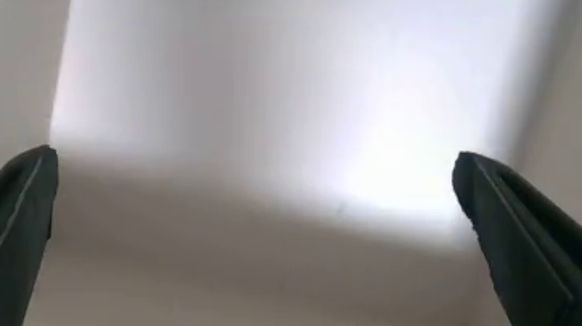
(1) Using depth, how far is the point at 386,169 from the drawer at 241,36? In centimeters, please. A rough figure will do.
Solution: 15 centimeters
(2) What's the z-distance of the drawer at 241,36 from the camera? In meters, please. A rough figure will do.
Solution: 0.38 meters
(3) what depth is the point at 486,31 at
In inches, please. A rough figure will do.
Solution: 16 inches
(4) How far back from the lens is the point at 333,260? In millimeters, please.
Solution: 413 millimeters
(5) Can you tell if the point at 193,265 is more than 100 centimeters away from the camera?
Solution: no
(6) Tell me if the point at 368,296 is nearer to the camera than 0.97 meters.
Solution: yes
